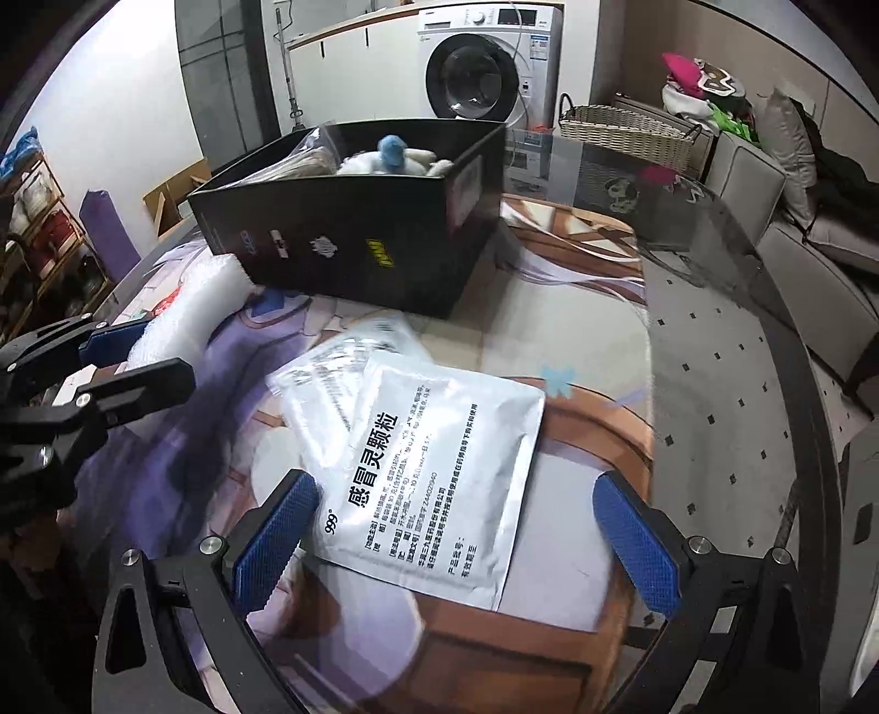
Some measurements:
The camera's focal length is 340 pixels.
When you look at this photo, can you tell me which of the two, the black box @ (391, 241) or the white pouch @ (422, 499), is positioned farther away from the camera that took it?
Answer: The black box is more distant.
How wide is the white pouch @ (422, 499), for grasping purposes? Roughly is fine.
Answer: The white pouch @ (422, 499): about 0.07 m.
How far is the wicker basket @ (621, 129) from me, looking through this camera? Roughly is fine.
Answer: It's roughly 0.68 m from the lens.
